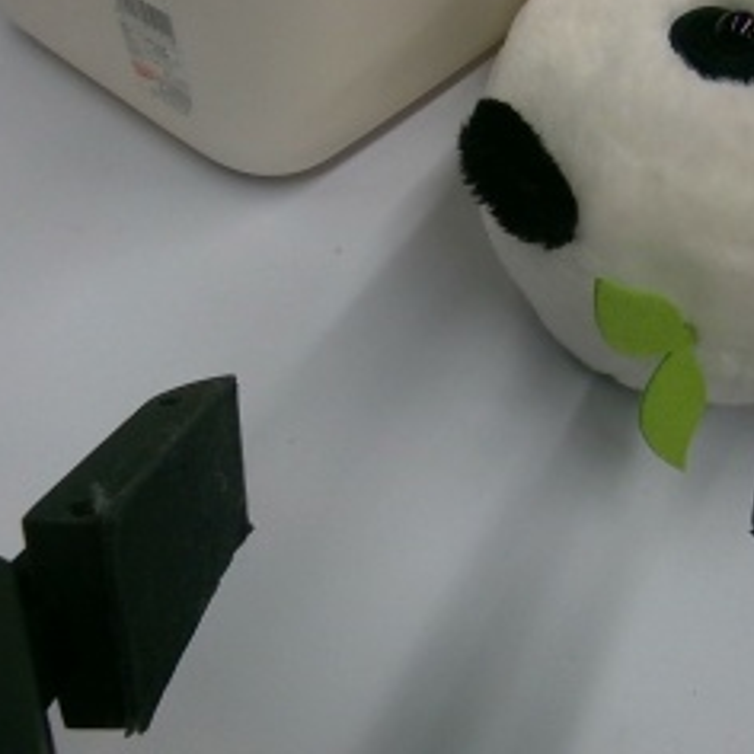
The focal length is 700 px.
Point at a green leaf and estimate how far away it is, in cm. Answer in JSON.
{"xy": [640, 321], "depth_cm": 16.3}
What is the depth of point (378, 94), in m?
0.239
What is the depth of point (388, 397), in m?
0.210
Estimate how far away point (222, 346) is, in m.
0.212
